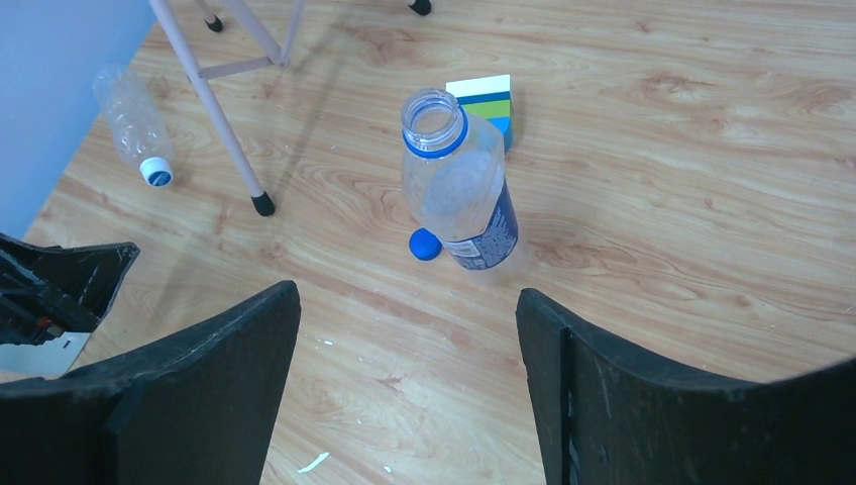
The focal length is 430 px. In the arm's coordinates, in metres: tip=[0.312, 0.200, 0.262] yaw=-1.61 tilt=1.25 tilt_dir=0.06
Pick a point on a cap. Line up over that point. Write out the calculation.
Cap: at (426, 247)
Going straight down, the gripper lands at: (500, 359)
Gap right in the picture: about -0.061 m
Gap up in the picture: about 0.104 m
Picture right, in the arm's axes = (cos(yaw), sin(yaw)) = (cos(-1.61), sin(-1.61)) = (-0.039, -0.999)
Picture up, in the arm's axes = (-sin(yaw), cos(yaw)) = (0.999, -0.039)
Move = gap right * picture right + gap up * picture up = -0.061 * (-0.039, -0.999) + 0.104 * (0.999, -0.039) = (0.106, 0.057) m
Goal = tip + move = (0.312, 0.200) + (0.106, 0.057) = (0.418, 0.257) m
Distance to move = sqrt(0.106^2 + 0.057^2) = 0.120 m
Lined up to begin with (within 0.02 m)? 0.120 >= 0.02, so no
